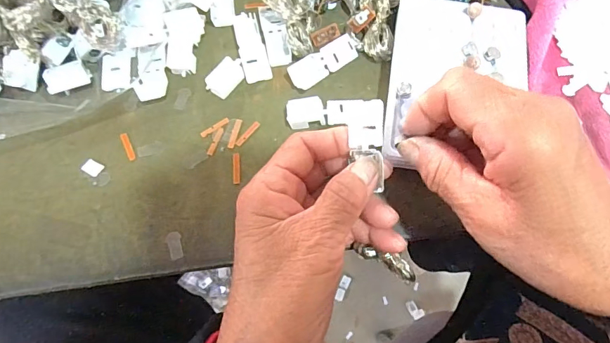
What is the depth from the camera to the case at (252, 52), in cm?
31.1
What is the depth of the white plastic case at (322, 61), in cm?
30.5
